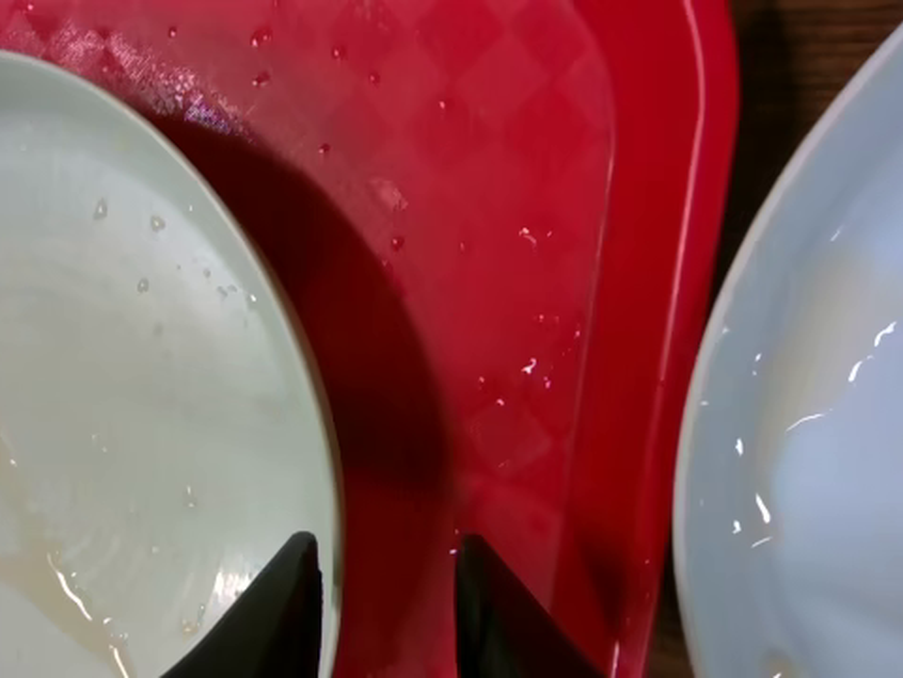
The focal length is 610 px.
<question>Is the wet checkered tray at <458, 151> left or right of the gripper, and by how much?</question>
<answer>13 millimeters right.</answer>
<question>remaining TCP advance to the wet checkered tray at <458, 151>?</question>
<answer>43 millimeters.</answer>
<question>Find: distance between gripper tips and the glossy round plate at <64, 462>.</question>
<answer>89 millimeters.</answer>
